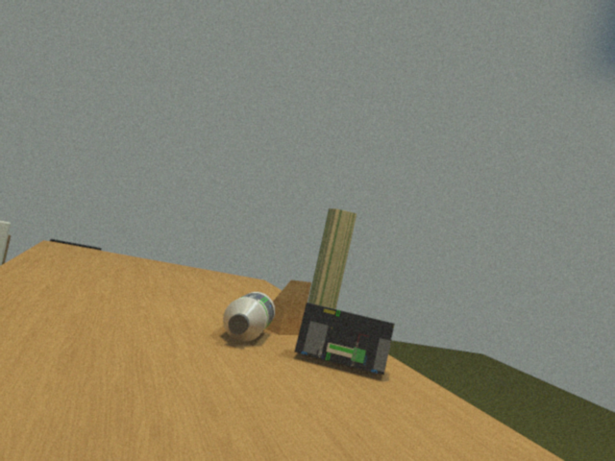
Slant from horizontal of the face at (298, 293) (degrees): 90
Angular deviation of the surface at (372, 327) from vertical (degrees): 12
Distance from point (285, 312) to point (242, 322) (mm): 171
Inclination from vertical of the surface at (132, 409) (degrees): 90
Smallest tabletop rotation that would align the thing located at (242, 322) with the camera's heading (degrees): 5
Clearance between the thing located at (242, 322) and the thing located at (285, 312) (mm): 17
